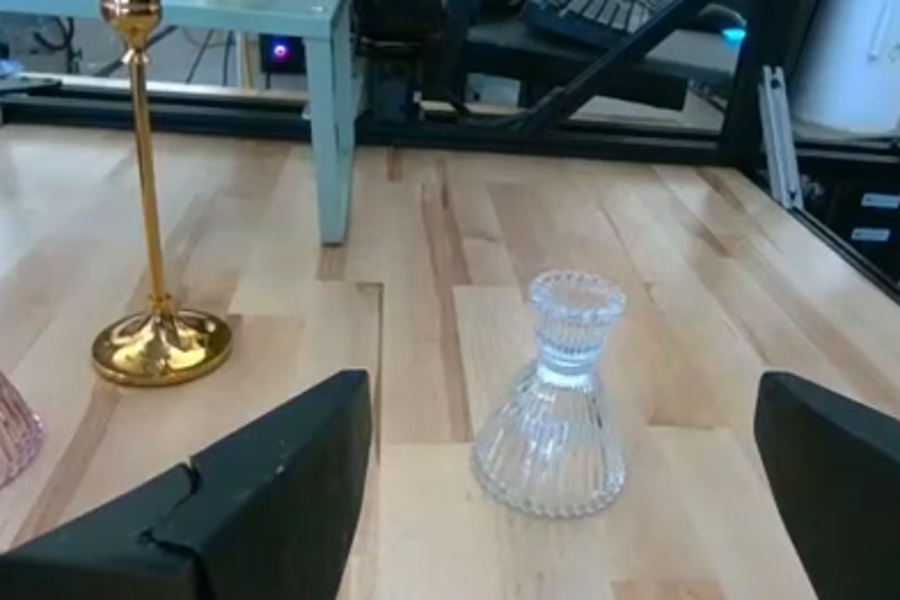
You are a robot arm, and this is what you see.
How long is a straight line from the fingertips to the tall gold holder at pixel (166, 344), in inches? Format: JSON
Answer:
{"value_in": 11.9}
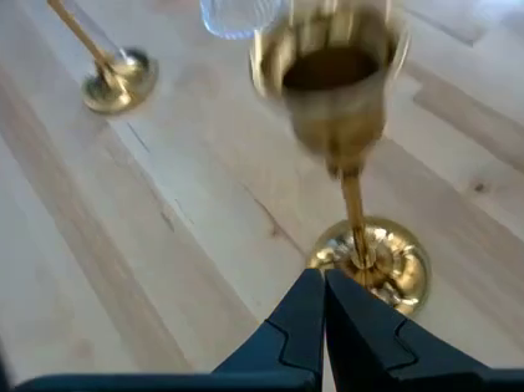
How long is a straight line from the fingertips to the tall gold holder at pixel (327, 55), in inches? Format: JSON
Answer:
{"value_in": 2.5}
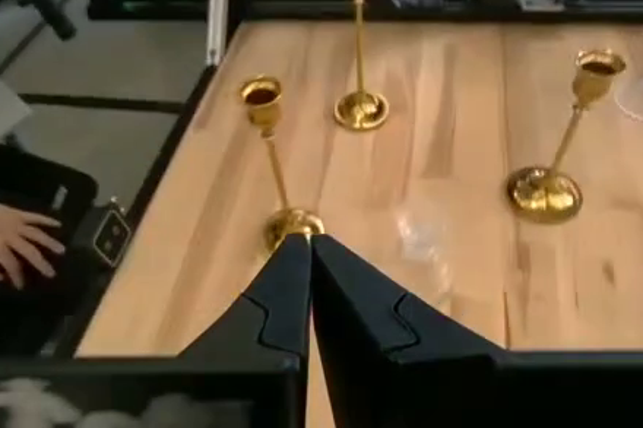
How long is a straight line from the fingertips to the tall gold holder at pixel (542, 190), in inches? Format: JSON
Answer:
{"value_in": 16.3}
